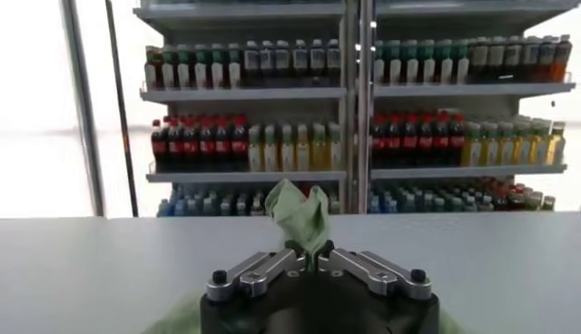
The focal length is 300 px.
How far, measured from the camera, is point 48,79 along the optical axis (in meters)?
1.794

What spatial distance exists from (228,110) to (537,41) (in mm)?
1423

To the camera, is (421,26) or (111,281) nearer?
(111,281)

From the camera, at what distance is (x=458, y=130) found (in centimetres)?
129.1

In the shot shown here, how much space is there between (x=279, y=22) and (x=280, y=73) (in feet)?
0.834

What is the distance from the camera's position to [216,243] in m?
0.499

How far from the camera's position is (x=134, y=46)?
1.702 meters

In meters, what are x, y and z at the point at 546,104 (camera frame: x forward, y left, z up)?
(1.465, -1.262, 0.331)

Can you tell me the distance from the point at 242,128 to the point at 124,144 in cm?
48.0

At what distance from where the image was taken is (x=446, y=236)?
50.8cm

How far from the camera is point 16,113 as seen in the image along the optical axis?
1846 mm

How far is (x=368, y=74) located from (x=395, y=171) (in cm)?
42.9

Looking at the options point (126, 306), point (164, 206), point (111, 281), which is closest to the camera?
point (126, 306)

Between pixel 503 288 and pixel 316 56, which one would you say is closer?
pixel 503 288

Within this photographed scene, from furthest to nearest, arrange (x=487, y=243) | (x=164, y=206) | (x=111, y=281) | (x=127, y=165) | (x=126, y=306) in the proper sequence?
(x=164, y=206)
(x=127, y=165)
(x=487, y=243)
(x=111, y=281)
(x=126, y=306)

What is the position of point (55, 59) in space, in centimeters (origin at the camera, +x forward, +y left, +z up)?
(176.7, 139.9, 67.0)

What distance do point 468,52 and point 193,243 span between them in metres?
1.345

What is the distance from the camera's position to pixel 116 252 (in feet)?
1.557

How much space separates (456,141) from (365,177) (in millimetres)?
459

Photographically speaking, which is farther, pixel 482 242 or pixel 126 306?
pixel 482 242

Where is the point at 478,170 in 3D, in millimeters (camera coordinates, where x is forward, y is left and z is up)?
(1293, -819, 8)

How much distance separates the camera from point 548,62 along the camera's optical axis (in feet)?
4.124

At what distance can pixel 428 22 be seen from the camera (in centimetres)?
136.0
